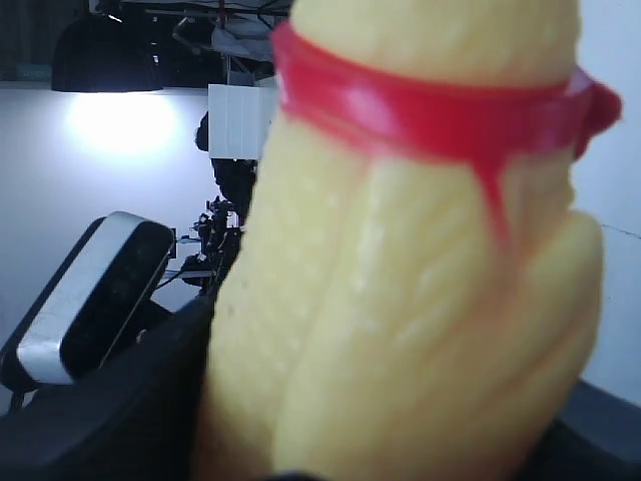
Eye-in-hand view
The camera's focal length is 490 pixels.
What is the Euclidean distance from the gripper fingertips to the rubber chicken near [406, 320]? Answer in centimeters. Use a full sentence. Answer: Distance from the claw tips to the rubber chicken near [406, 320] is estimated at 5.9 centimeters.
